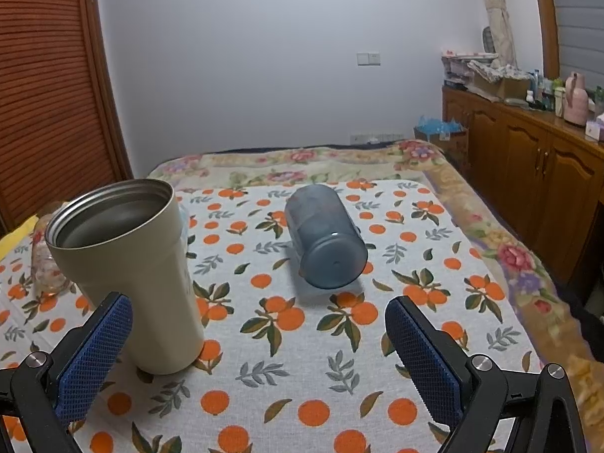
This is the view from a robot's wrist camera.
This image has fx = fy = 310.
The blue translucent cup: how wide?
About 62 mm.
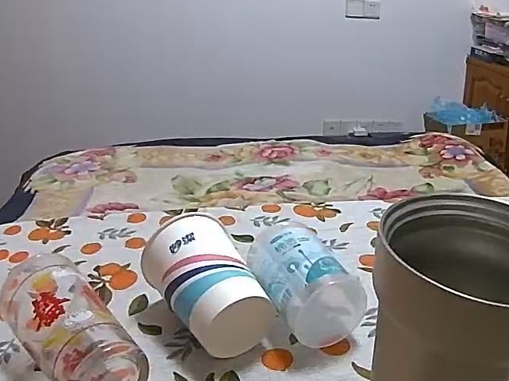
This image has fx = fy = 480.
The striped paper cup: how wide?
About 58 mm.
